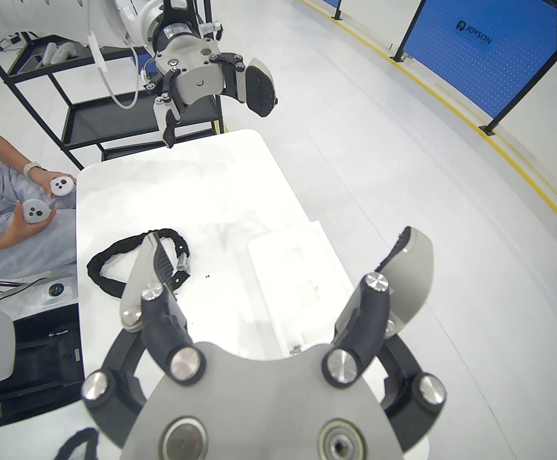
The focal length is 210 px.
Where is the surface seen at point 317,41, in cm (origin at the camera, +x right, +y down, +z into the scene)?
(65.7, -250.8, 274.9)

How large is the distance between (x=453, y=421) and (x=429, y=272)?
55.80 inches

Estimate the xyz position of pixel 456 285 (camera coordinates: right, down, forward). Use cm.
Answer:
(110.7, 37.5, 116.1)

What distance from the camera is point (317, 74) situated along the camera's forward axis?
2.265 metres

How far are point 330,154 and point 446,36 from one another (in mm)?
2453

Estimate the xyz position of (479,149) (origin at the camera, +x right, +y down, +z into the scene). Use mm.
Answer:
(2063, -718, 1881)

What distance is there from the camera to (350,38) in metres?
2.950

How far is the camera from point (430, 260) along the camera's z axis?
0.084 meters

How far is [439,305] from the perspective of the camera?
109.5cm

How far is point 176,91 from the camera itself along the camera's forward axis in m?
0.226

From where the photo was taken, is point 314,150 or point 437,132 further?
point 437,132

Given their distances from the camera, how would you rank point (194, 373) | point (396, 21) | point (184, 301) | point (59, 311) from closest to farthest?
point (194, 373)
point (184, 301)
point (59, 311)
point (396, 21)

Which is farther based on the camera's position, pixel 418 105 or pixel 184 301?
pixel 418 105

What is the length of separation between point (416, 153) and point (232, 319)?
2.013 meters

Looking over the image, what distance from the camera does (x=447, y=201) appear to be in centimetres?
148.6

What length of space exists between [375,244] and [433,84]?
106.53 inches

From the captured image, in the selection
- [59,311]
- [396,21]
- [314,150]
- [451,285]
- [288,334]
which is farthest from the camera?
[396,21]

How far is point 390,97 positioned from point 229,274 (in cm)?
264.5

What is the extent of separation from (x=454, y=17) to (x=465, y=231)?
265.3cm

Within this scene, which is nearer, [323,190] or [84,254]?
[84,254]

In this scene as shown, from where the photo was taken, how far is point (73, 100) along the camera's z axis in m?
1.742

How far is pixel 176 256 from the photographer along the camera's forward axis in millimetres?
513

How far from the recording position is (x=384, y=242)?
126.6 cm
